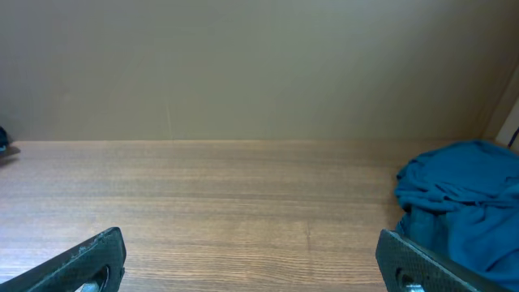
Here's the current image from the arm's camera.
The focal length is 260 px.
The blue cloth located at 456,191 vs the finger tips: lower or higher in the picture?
higher
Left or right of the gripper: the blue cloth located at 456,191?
right
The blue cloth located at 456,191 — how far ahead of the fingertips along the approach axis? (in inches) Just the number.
8.7
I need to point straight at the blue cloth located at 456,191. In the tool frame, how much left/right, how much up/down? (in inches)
10.5 to the right, 5.1 down
